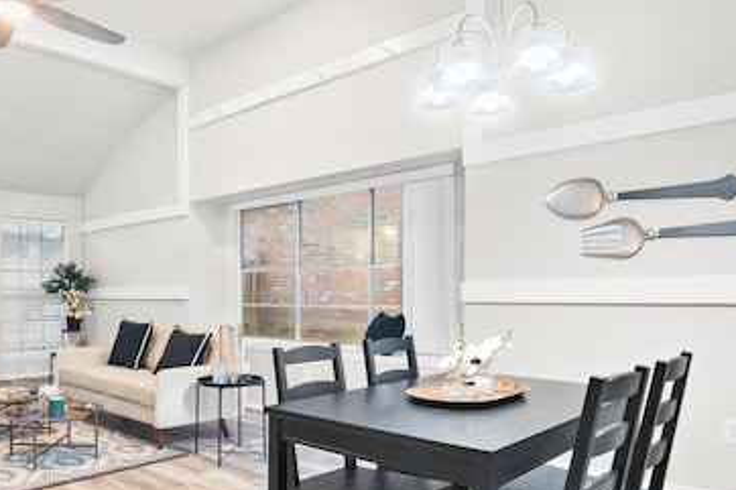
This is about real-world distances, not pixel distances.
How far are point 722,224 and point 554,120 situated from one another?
1.07 metres

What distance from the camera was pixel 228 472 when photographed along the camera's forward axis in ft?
11.9

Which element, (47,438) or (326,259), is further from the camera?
(326,259)

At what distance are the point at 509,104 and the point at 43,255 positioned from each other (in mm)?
6806

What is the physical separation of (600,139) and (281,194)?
9.53ft

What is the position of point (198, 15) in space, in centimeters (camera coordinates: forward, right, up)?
(538, -156, 205)

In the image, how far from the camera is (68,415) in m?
3.65

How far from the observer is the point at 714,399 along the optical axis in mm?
3405

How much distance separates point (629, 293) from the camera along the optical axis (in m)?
3.58

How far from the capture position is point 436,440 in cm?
156

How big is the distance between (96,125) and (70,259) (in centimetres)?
211

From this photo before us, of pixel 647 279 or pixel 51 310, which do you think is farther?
pixel 51 310

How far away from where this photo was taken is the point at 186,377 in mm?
4243

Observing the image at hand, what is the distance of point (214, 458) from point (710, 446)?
9.60 feet

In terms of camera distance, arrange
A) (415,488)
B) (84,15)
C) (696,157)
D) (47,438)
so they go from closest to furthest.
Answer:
(415,488) → (696,157) → (47,438) → (84,15)

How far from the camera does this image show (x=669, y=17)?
11.7ft

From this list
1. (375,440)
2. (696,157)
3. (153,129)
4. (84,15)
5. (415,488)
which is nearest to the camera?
(375,440)

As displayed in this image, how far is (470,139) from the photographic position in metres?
4.17

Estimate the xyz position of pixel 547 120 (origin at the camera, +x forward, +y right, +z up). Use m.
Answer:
(3.91, 1.04, 0.73)

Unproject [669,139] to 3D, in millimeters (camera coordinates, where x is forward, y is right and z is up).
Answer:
(3538, 1554, 535)

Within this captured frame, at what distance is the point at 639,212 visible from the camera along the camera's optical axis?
11.8 feet

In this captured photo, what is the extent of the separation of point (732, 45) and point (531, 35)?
1627mm

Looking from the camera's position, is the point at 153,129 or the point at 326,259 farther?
the point at 153,129
